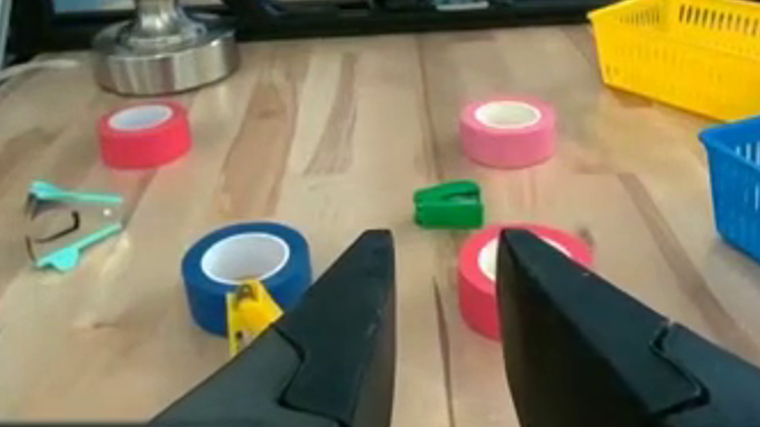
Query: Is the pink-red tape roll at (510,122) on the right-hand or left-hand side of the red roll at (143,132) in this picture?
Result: Right
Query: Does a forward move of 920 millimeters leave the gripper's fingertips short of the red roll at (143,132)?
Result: Nope
